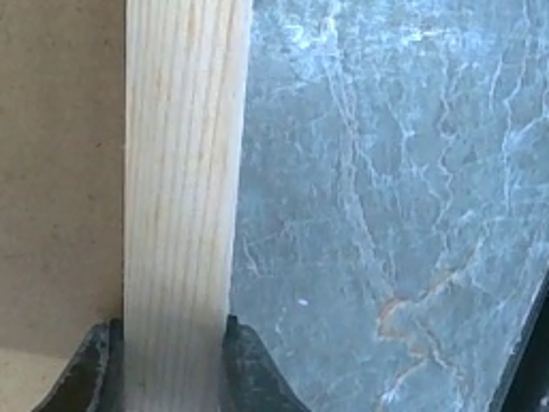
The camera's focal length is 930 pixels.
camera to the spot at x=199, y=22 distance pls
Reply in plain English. Seen from the camera, the spot at x=199, y=22 lies at a depth of 0.128 m.
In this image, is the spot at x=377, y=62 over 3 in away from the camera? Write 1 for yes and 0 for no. 1
